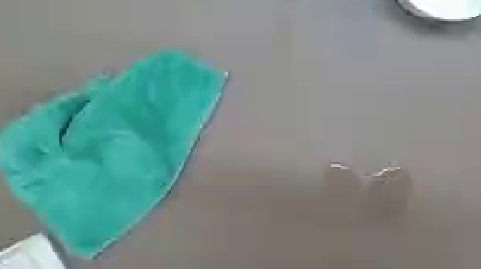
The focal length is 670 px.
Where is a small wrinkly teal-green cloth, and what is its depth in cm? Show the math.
Position in the image: (95, 154)
Opposite edges: (31, 206), (206, 63)
Apparent span = √((206 - 31)² + (206 - 63)²) = 226 px
True span ≈ 20.6 cm
Distance from the camera = focal length × true span / apparent span = 670 × 20.6 / 226 = 61.1 cm
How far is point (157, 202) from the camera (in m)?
0.612
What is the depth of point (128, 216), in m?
0.611
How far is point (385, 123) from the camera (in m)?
0.607
